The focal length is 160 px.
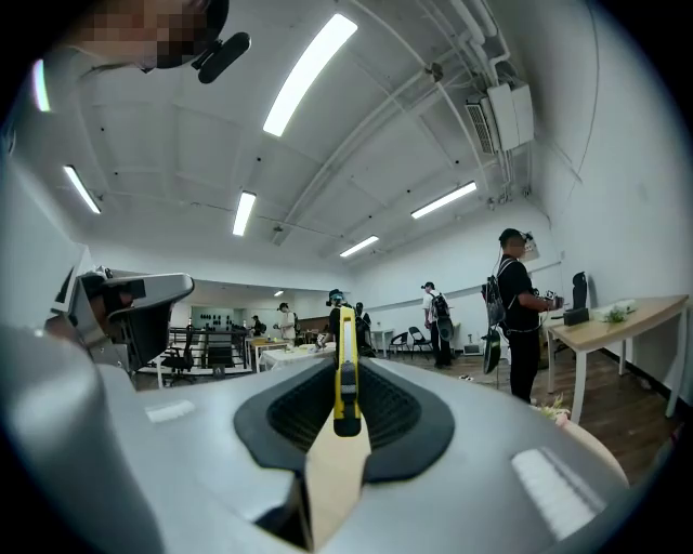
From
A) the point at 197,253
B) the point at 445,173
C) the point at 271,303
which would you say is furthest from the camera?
the point at 271,303

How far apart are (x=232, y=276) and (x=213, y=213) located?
157.1cm

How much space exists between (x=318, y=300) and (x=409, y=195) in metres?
5.42

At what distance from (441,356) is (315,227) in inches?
167.71

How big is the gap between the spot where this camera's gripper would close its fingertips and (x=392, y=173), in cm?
330.2

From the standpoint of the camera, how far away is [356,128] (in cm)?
176.9

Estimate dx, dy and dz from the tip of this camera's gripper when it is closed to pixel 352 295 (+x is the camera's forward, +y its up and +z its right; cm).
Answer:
(621.4, -72.3, 23.4)

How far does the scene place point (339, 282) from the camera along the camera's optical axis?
5.95 m

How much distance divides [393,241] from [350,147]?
303.3cm

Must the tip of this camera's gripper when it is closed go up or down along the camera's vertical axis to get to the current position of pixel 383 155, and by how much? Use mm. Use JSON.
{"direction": "up", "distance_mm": 2034}

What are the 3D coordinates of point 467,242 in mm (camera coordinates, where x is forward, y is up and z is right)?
(3435, 814, 2952)

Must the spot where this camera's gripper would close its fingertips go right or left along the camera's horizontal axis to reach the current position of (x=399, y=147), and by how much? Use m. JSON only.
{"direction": "right", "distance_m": 0.838}

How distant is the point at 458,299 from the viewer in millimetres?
3614

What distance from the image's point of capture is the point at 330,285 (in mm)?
5663

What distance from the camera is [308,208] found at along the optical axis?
3.26 m

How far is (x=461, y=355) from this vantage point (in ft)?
10.41

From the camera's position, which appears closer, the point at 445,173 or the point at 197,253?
the point at 445,173

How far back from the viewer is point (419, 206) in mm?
3461

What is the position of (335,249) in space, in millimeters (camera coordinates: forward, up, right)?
(5202, 861, -370)

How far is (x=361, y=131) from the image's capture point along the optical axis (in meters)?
1.87

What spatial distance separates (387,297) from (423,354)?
2050 millimetres

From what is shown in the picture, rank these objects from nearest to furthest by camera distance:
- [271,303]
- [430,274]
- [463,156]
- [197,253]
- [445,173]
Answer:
[463,156] < [445,173] < [197,253] < [430,274] < [271,303]

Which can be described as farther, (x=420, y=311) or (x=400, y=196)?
(x=420, y=311)

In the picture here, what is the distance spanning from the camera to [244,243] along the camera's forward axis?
12.764ft

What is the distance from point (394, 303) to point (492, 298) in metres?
3.84

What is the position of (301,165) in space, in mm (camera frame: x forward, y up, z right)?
(2441, 1912, -773)
